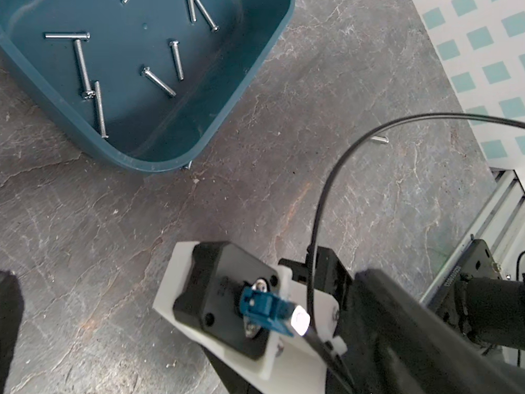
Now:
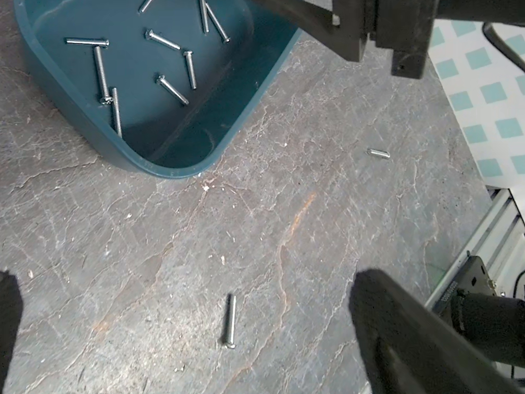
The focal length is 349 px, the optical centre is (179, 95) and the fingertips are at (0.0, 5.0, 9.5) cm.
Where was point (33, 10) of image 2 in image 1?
[6, 5]
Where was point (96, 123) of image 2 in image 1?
[72, 120]
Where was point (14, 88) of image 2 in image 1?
out of view
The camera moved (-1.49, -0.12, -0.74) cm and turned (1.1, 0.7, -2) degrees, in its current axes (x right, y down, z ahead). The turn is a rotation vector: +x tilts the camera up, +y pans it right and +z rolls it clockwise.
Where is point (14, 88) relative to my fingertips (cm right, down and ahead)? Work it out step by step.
Same point in image 1: out of view, so can't triangulate
Estimated depth ~ 23.7 cm
Right of the camera = (x - centre x) * depth / focal length = (14 - 179) * 23.7 / 349 = -11.2 cm
Down from the camera = (y - centre y) * depth / focal length = (88 - 95) * 23.7 / 349 = -0.5 cm
Offset = (right, down, depth) - fingertips = (-11.2, -0.5, 23.7) - (0.0, 5.0, 9.5) = (-11.2, -5.5, 14.2) cm
Between the fingers? no
